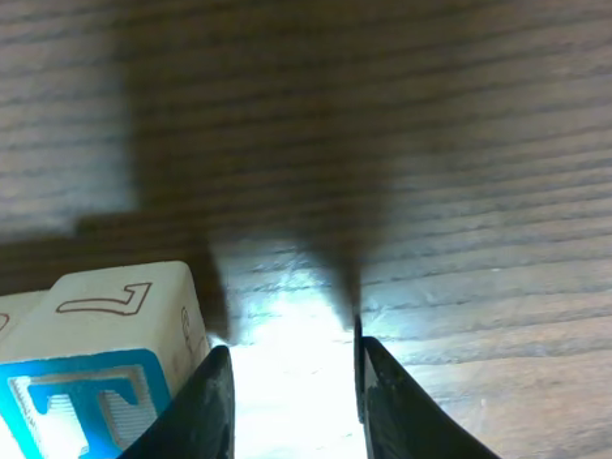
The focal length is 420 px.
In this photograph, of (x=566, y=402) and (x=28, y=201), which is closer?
(x=28, y=201)

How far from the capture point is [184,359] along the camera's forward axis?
3.26 inches

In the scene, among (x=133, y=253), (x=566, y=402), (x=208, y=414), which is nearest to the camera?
(x=208, y=414)

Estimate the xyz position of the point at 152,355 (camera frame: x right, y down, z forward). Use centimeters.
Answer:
(-2.6, 2.1, 7.0)

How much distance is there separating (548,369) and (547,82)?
7.6 centimetres

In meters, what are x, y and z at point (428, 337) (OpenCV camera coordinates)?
(0.031, 0.027, 0.109)

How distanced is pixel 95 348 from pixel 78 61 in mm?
53

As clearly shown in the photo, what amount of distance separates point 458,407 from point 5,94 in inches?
5.21

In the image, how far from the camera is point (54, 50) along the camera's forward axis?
7.6cm

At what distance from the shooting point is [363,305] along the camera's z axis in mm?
104

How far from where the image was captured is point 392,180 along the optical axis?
0.091 metres

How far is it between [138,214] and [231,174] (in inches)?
0.88

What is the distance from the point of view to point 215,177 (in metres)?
0.088

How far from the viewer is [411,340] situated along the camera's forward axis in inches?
4.29

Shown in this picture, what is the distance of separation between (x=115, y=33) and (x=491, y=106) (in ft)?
0.243

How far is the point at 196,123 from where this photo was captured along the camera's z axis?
0.274 ft

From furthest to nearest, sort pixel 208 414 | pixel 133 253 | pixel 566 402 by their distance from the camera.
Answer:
pixel 566 402 > pixel 133 253 > pixel 208 414

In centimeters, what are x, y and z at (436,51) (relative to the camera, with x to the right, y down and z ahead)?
(2.5, -3.4, 8.2)

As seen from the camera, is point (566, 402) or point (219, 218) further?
point (566, 402)

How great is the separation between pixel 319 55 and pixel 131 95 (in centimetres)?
3.7

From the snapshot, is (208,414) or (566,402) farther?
(566,402)

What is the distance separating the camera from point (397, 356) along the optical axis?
11.1 centimetres

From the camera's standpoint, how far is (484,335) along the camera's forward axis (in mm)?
110
